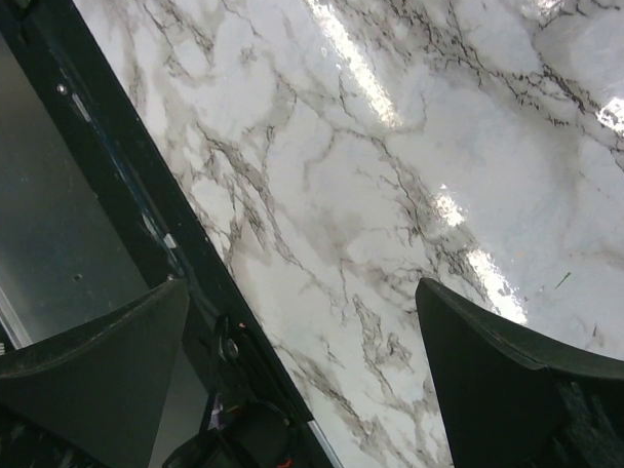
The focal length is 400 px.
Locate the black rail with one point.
(140, 181)
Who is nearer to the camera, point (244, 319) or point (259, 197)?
Point (259, 197).
